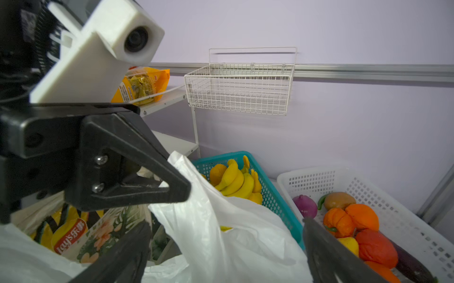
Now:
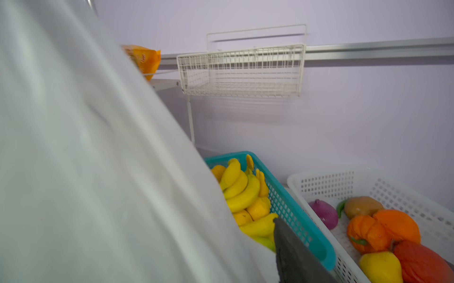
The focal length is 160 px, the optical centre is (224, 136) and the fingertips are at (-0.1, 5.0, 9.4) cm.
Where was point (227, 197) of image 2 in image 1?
[226, 194]
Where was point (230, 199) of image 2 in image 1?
[229, 195]
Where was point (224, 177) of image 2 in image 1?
[224, 176]
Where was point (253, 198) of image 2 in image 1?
[248, 194]
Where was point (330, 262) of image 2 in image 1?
[302, 244]
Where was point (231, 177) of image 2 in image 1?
[230, 177]
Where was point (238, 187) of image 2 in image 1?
[236, 185]
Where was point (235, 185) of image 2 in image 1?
[234, 183]
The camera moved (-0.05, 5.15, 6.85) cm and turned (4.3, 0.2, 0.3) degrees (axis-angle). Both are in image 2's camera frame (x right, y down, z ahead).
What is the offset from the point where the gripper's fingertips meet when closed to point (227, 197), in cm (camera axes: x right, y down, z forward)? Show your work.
Same point in image 1: (226, 194)
Lens distortion: small, but non-square pixels can throw off triangulation
Depth ≈ 34.4 cm
Right of the camera ≈ 0.7 cm
Down from the camera ≈ 12.3 cm
Offset = (right, down, depth) - fingertips = (0.7, 12.3, 34.4) - (-0.1, 5.0, 9.4) = (0.8, 7.3, 25.0) cm
Between the fingers? no
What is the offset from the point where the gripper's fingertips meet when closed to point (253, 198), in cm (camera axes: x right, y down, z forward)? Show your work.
Same point in image 1: (248, 194)
Lens distortion: small
Corrected for the turn = (248, 194) rotated by (-4.3, -0.2, -0.3) degrees = (249, 208)
Parallax in y = 208 - 198 = 10 px
Pixels from centre = 208 - 136 = 72 px
Depth = (focal length · move down - pixels from centre · move ahead) / parallax = (160 · 5.15 - 72 · 6.85) / 10 = (824 - 493.2) / 10 = 330.8 / 10 = 33.1 cm
Right of the camera ≈ 6.0 cm
Down from the camera ≈ 12.0 cm
Offset = (right, down, depth) - fingertips = (6.0, 12.0, 33.1) - (-0.1, 5.0, 9.4) = (6.1, 7.0, 23.7) cm
Between the fingers? no
